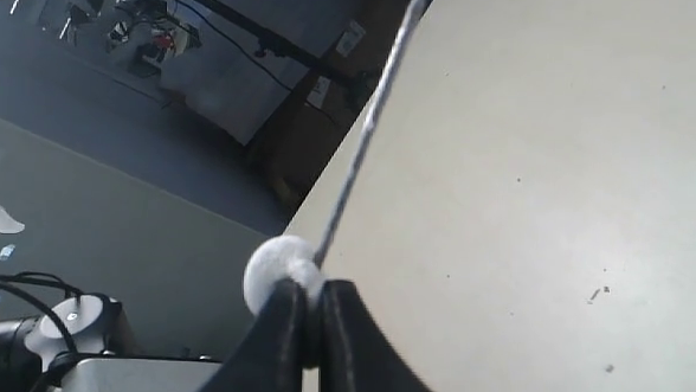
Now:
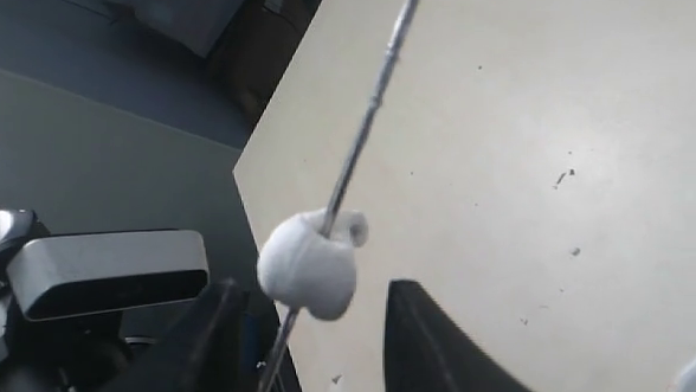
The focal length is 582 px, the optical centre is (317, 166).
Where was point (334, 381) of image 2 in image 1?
out of view
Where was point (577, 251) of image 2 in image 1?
[610, 368]
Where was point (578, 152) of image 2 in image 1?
[613, 269]
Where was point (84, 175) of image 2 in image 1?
[119, 250]
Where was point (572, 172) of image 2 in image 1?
[606, 289]
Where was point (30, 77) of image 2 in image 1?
[82, 152]
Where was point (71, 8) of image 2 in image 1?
[126, 91]
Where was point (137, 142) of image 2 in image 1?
[174, 221]
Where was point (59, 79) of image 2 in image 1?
[109, 156]
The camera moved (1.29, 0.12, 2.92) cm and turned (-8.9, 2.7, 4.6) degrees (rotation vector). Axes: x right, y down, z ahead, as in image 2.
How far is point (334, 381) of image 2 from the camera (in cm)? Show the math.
In image 1: out of view, so can't triangulate
Estimated depth ≈ 50.8 cm
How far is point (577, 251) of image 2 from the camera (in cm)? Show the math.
In image 1: (610, 368)
Lens distortion: small
Without the rotation = (610, 368) rotated by (8.9, -2.7, -4.6) degrees = (577, 247)
Shift in y = 247 − 251 = -4 px, too small to triangulate
Estimated depth ≈ 34.0 cm
